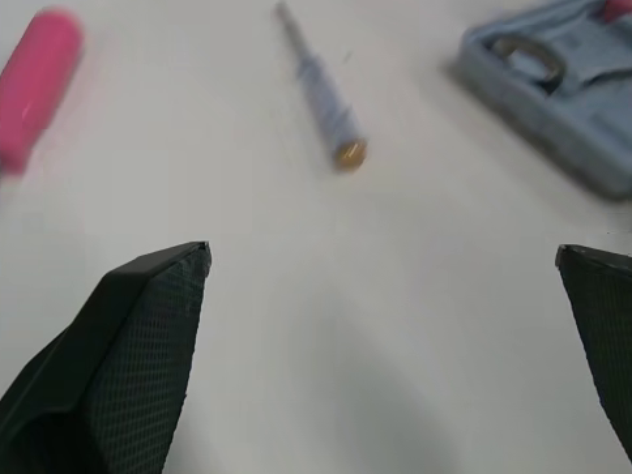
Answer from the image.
Which one's nearer, the point at [327, 71] or the point at [21, 140]?
The point at [21, 140].
what depth is the point at [346, 303] at
Approximately 16.9 centimeters.
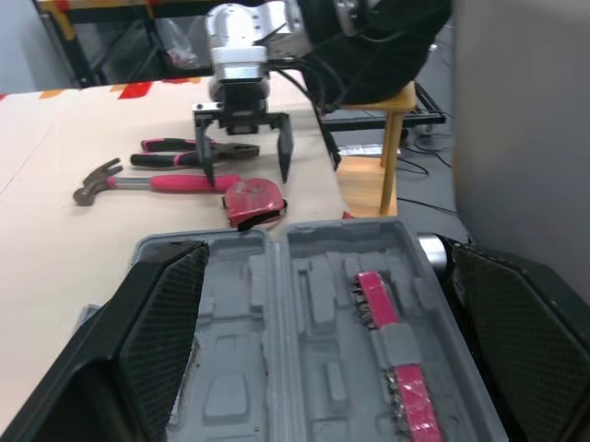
Which one's nearer, the point at [300, 300] or the point at [203, 384]?
The point at [203, 384].
what depth is the point at [391, 261] at
Approximately 31.1 centimeters.
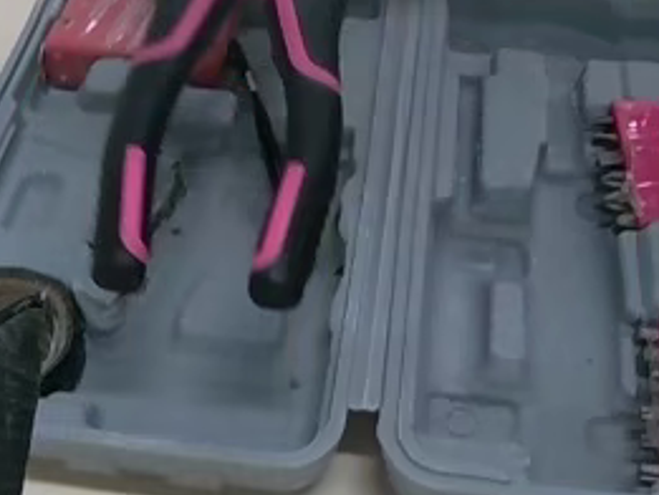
Which one's nearer, the point at [11, 395] or the point at [430, 296]?
The point at [11, 395].
what depth is the point at [513, 284] at
Approximately 26.7 centimeters.
